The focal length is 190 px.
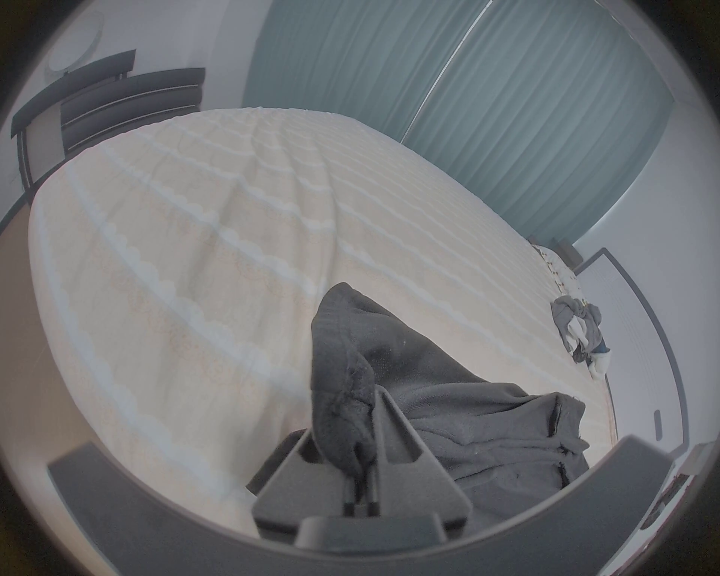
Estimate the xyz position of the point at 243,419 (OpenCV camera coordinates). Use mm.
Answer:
(-69, 78, 91)

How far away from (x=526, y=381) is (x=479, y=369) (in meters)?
0.128

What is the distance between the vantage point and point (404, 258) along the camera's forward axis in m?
0.254

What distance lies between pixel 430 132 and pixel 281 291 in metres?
1.604

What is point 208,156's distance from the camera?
204 millimetres

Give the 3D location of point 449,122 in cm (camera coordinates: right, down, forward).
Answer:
(63.4, -116.8, 103.5)

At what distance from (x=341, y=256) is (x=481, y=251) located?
0.388 m

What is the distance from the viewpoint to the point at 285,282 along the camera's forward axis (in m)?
0.157

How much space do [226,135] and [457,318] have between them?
49.7 centimetres

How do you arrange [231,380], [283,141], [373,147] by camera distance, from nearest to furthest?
1. [231,380]
2. [283,141]
3. [373,147]

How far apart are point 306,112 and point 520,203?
1598mm

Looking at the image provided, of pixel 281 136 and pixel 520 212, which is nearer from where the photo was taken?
pixel 281 136

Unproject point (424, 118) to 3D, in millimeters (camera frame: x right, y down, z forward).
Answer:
(462, -1216, 1073)

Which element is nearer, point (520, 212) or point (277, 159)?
point (277, 159)

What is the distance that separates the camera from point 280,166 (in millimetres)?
257

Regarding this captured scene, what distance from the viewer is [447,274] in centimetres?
28.1

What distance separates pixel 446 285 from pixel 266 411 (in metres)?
0.254

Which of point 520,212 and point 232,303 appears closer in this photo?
point 232,303

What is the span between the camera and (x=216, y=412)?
0.281 feet

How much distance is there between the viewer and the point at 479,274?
338mm

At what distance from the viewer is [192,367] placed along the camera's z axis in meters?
0.092

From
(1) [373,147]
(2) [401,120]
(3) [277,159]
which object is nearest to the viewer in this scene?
(3) [277,159]

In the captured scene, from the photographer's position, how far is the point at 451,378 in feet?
0.484
